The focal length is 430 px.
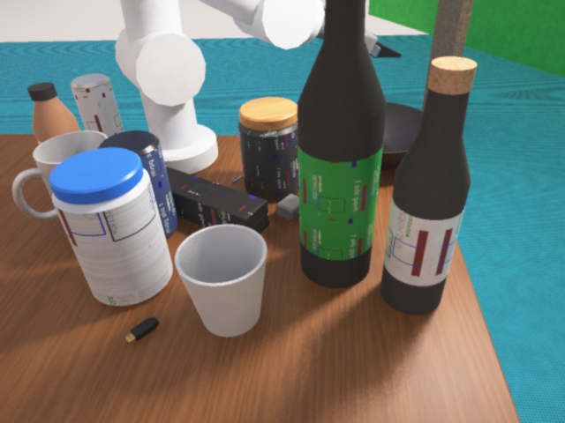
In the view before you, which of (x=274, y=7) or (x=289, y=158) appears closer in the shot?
(x=289, y=158)

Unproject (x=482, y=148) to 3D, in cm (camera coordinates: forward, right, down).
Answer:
(256.0, 118.9, -37.5)

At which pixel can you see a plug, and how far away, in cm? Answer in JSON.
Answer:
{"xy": [142, 330], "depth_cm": 40.3}

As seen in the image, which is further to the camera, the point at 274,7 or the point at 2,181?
the point at 2,181

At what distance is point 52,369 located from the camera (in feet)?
1.254

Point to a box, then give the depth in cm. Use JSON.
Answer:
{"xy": [215, 203], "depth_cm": 51.3}

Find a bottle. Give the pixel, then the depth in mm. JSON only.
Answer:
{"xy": [429, 194], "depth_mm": 334}

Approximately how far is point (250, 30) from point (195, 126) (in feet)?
0.548

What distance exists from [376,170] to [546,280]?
5.399 ft

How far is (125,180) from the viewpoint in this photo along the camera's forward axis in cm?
37.0

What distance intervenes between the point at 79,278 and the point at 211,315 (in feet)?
0.618

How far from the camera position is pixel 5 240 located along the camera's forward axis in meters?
0.536

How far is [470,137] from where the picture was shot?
105.32 inches

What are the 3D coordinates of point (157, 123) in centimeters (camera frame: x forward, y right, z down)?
(61.5, -17.8, -12.5)

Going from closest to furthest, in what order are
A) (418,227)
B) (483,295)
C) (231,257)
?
(418,227), (231,257), (483,295)

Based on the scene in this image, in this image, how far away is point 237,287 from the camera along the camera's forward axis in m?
0.353

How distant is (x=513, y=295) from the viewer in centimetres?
163.2

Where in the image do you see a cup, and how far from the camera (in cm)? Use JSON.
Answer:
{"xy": [222, 264], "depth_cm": 42.7}

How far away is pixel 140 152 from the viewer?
451 mm

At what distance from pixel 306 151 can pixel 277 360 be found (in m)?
0.186

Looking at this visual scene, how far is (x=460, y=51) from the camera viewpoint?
7.485 feet
